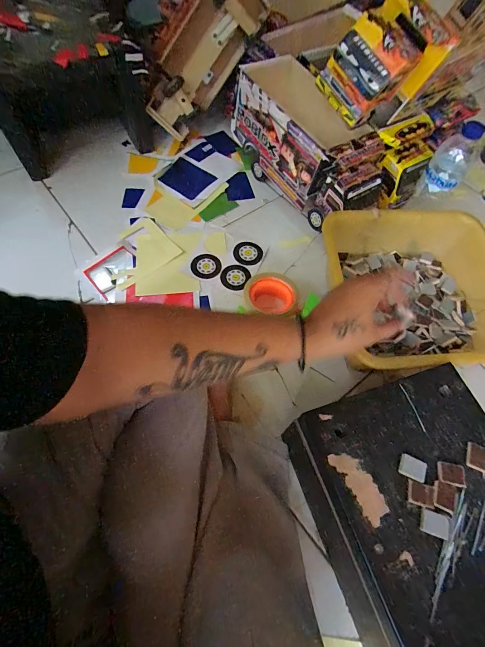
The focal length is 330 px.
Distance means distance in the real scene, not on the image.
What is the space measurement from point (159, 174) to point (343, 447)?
65.9 cm

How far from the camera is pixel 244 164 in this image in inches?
29.87

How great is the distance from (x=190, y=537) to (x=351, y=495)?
17.1cm

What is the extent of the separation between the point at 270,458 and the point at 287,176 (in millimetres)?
514

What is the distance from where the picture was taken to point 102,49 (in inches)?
22.74

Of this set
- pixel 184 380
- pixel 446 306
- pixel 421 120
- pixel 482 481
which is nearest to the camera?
pixel 184 380

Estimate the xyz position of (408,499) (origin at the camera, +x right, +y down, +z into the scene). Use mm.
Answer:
(168, 179, 331)

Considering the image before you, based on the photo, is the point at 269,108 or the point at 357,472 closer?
the point at 357,472

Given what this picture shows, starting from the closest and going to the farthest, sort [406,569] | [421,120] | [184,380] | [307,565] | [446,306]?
1. [184,380]
2. [406,569]
3. [307,565]
4. [446,306]
5. [421,120]

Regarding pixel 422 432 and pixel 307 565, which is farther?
pixel 307 565

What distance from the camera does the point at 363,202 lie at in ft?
1.98

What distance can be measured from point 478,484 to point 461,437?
4.8 centimetres

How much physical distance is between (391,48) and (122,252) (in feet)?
1.76

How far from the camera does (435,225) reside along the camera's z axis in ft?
1.83

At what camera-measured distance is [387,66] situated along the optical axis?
475 millimetres

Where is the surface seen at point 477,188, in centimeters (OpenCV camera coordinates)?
(57.0, -32.6, 79.0)

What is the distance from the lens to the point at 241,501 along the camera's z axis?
378 millimetres

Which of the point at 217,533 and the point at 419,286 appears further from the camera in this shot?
the point at 419,286

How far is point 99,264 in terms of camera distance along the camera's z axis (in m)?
0.62

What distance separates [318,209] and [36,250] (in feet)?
1.92

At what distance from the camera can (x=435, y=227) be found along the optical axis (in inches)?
22.08

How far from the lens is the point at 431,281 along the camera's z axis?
0.58 m

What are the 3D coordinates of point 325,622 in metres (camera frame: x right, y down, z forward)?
(0.098, 0.351, 0.384)
